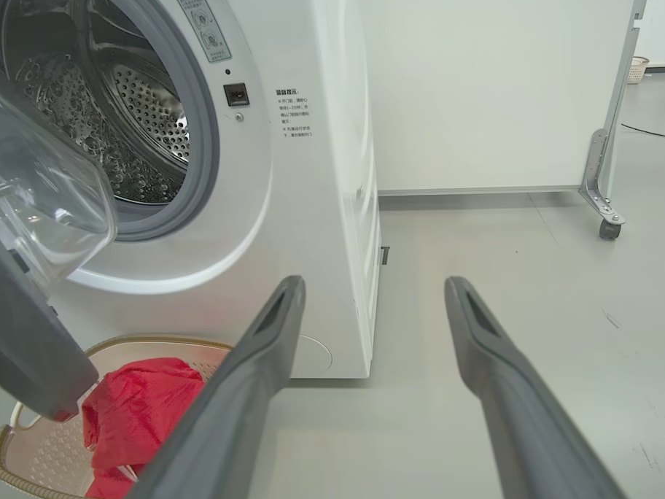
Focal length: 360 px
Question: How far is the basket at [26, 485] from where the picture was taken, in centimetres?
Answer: 38.3 centimetres

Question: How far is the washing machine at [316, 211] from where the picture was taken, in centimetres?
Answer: 42.3 centimetres

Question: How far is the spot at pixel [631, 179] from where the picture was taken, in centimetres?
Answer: 108.3 centimetres

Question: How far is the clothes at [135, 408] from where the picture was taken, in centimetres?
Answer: 40.3 centimetres

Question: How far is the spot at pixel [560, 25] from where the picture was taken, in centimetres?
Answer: 78.2 centimetres

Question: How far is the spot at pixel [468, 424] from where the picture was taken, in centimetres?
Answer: 49.8 centimetres

